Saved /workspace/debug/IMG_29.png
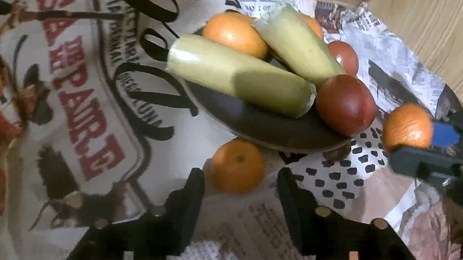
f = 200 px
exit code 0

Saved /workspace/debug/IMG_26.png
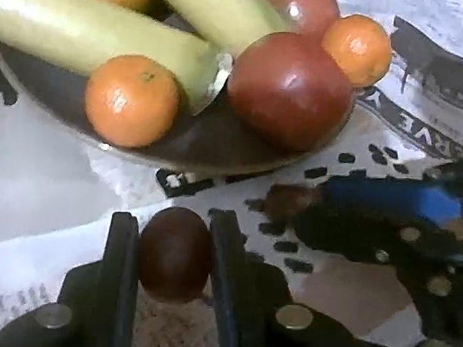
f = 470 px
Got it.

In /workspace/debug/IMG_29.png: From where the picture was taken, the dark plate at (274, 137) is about 14.0 centimetres away.
